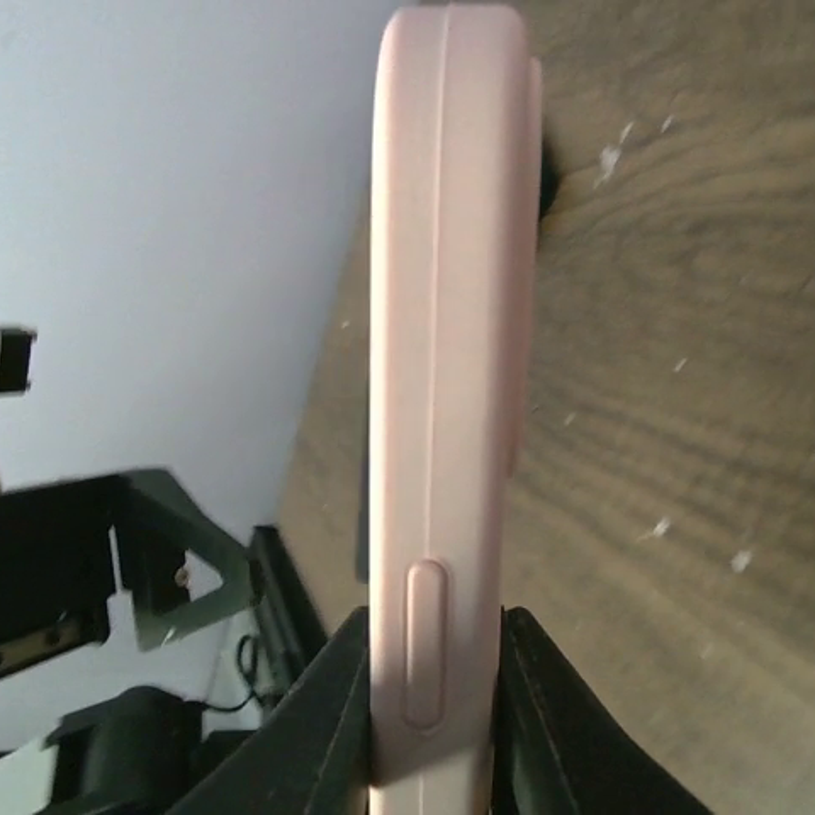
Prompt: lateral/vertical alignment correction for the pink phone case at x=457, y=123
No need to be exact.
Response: 0 inches right and 3 inches up

